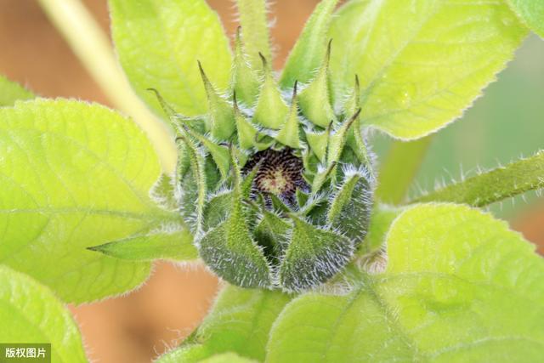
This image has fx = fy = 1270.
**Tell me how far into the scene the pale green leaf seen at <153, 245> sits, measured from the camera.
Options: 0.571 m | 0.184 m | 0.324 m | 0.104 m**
0.324 m

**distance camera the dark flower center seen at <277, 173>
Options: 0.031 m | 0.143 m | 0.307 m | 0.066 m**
0.307 m

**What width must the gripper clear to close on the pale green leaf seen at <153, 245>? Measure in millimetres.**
7 mm

